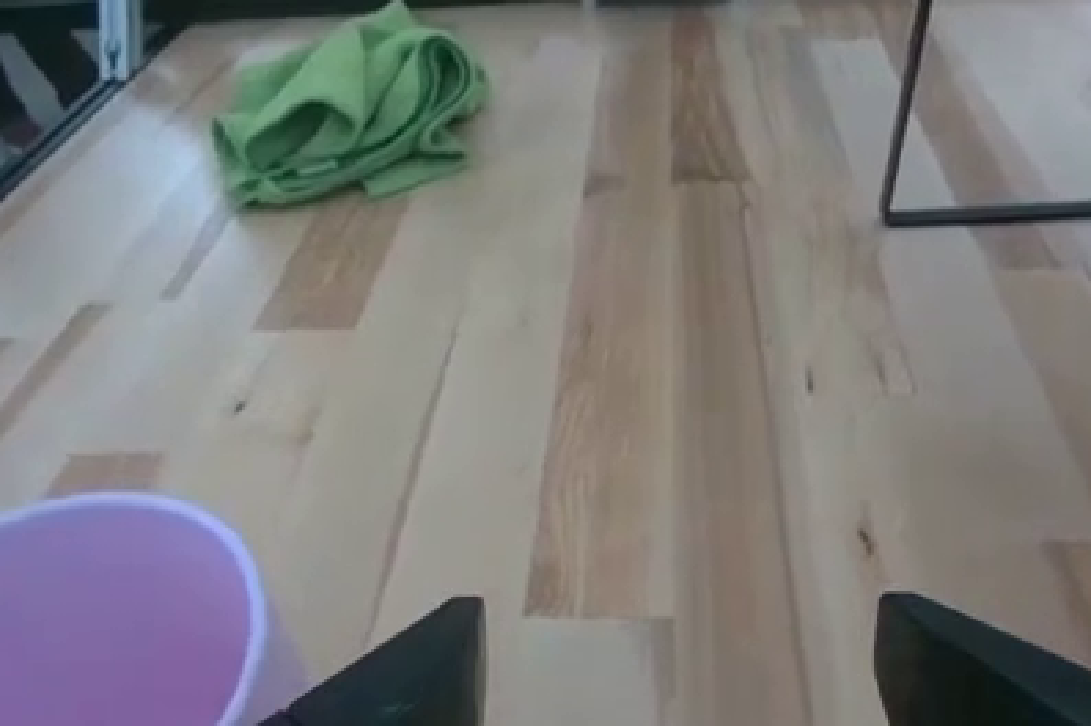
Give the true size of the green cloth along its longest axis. 14.4 cm
